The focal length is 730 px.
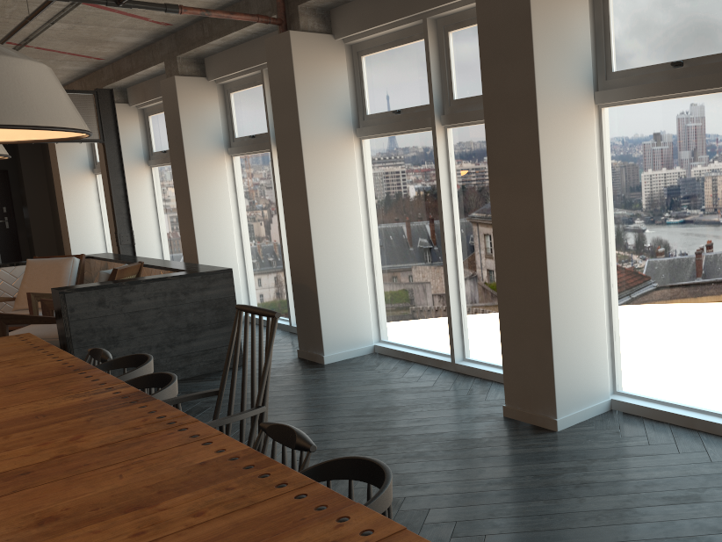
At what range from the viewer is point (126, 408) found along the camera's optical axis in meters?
2.73

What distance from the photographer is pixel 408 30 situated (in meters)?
5.75

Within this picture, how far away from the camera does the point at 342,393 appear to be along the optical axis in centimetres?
553

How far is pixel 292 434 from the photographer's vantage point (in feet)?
8.04

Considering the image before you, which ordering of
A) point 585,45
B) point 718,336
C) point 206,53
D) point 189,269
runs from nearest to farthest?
point 718,336, point 585,45, point 189,269, point 206,53

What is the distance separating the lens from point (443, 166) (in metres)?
5.52

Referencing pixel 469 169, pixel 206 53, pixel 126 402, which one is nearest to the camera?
pixel 126 402

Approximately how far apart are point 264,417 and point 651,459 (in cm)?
185

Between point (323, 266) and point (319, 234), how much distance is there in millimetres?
268

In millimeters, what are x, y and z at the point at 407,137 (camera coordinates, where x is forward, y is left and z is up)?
(5980, -356, 1051)

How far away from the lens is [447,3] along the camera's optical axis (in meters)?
5.02

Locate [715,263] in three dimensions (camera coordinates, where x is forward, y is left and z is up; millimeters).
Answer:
(3555, -1816, 37)

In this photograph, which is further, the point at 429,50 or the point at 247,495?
the point at 429,50

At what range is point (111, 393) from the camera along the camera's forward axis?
2.97 m

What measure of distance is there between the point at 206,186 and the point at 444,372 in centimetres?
421

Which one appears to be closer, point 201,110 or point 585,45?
point 585,45

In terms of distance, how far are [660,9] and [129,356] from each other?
124 inches

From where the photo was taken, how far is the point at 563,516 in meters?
3.04

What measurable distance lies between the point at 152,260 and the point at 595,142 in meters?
5.31

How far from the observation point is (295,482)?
1.82 metres

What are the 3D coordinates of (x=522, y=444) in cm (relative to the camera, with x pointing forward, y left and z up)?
(394, -84, -95)

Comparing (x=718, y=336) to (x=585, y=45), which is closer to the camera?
(x=718, y=336)

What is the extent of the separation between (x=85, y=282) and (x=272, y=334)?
7316mm
